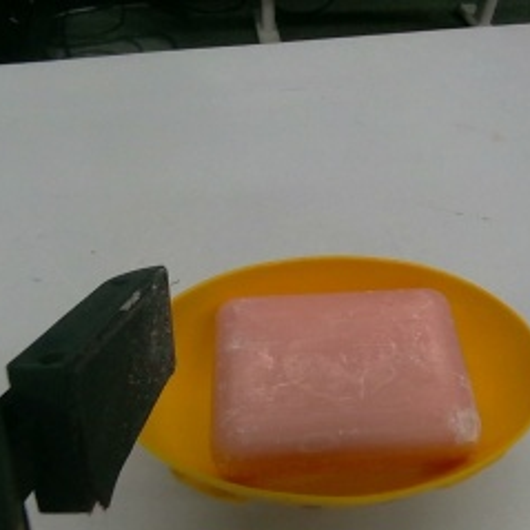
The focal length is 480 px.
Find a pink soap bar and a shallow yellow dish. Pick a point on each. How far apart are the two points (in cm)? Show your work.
Pink soap bar: pixel (347, 418), depth ~ 13.5 cm
Shallow yellow dish: pixel (504, 351), depth ~ 15.8 cm
Offset across the image ~ 5.5 cm
Depth offset = 15.8 - 13.5 = 2.3 cm
Straight-line distance = sqrt(offset across the image**2 + depth offset**2) = sqrt(5.5**2 + 2.3**2) = 6.0 cm
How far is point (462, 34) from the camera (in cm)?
36.3
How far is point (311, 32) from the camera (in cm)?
154.5
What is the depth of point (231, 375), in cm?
13.9
